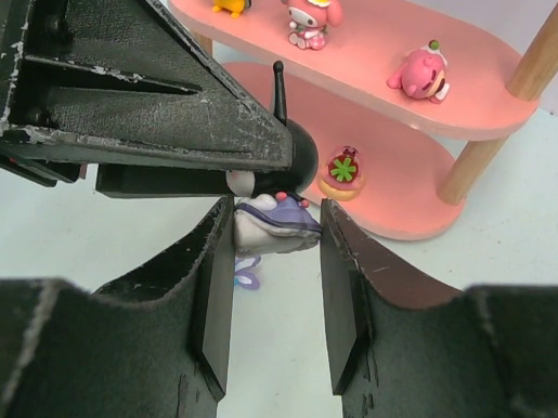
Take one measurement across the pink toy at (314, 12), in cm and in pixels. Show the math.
Real span ~ 4.2 cm
Opposite edges: (292, 17), (341, 7)
Apparent span = sqrt((341 - 292)**2 + (17 - 7)**2) = 50 px
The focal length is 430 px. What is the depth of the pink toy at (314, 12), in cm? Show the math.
Distance = focal length * real span / apparent span = 430 * 4.2 / 50 = 36.1 cm
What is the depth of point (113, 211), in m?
0.48
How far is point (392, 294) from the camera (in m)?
0.07
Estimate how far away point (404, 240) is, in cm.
48.7
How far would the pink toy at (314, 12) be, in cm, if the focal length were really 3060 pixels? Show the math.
Distance = focal length * real span / apparent span = 3060 * 4.2 / 50 = 257.0 cm
